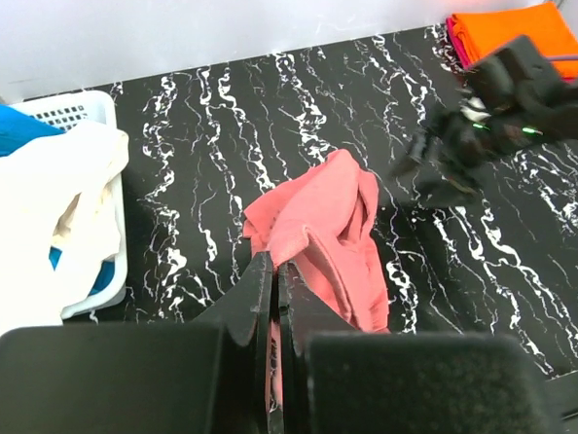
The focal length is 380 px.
- the spot at pixel x=497, y=223 depth estimate: 58.4 centimeters
- the spot at pixel x=52, y=214 depth estimate: 44.8 centimeters
- the spot at pixel x=304, y=46 depth estimate: 79.1 centimeters
- the spot at pixel x=54, y=134 depth estimate: 56.1 centimeters
- the spot at pixel x=554, y=177 depth estimate: 63.0 centimeters
- the spot at pixel x=100, y=93 depth estimate: 56.4 centimeters
- the spot at pixel x=359, y=111 depth value: 70.1 centimeters
- estimated 3D distance, the spot at pixel x=497, y=223 to the spot at pixel x=100, y=93: 63.6 centimeters
